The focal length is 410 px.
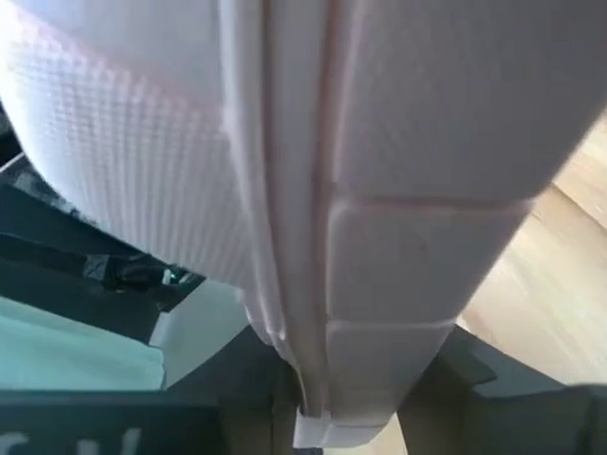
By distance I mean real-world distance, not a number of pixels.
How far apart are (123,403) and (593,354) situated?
1.196 ft

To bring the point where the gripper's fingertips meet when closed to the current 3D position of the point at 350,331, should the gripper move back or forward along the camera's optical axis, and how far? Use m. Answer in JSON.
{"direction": "back", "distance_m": 0.044}

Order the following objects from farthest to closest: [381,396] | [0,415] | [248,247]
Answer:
[381,396]
[248,247]
[0,415]

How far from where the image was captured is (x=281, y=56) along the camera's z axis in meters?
0.042

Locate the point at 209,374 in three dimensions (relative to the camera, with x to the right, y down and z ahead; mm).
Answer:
(-14, 22, 60)

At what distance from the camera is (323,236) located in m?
0.054

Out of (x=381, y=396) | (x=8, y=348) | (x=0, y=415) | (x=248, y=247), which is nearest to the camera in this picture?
(x=0, y=415)

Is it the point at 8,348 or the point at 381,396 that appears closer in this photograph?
the point at 381,396

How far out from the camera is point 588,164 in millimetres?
372

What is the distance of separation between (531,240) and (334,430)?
353 millimetres

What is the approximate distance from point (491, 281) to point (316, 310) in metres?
0.370

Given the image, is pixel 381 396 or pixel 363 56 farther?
pixel 381 396

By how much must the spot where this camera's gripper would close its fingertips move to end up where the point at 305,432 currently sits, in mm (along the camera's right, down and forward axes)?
(-11, 26, -19)

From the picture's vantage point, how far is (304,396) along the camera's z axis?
0.257ft

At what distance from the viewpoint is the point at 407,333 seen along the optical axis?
0.066 meters

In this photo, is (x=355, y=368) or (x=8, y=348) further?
(x=8, y=348)

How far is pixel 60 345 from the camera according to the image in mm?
2034

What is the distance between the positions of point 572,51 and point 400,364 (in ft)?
0.175

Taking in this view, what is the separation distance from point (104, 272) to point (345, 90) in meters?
0.725

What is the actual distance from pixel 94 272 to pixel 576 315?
0.662 m

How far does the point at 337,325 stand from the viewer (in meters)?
0.064

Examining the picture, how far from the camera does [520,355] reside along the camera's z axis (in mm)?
336

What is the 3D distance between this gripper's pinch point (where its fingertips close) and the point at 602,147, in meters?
0.383

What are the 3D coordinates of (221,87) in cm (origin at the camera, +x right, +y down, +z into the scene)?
(-0.9, -1.5, 4.4)

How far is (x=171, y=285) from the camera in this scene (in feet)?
2.517

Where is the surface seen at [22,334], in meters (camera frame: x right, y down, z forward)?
(-1.332, 0.506, 1.919)

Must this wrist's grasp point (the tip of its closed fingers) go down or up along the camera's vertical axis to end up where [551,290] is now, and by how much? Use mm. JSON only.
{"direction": "down", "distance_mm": 34}
